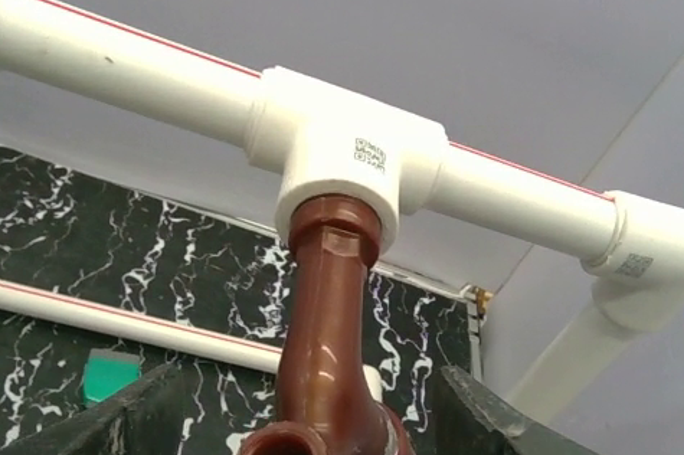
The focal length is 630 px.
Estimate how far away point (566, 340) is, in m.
0.284
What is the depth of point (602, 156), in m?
0.667
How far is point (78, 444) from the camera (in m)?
0.093
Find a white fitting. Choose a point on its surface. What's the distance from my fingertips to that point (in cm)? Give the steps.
Where the fingertips would meet: pixel (304, 378), depth ≈ 14.9 cm
White fitting: pixel (661, 261), depth ≈ 22.7 cm
Forward = object depth − fingertip depth = 22.7 − 14.9 = 7.8 cm
Right of the fingertips ≈ 12.6 cm
Down from the fingertips ≈ -3.3 cm
Distance = √(forward² + right² + down²) = √(7.8² + 12.6² + (-3.3)²) = 15.2 cm
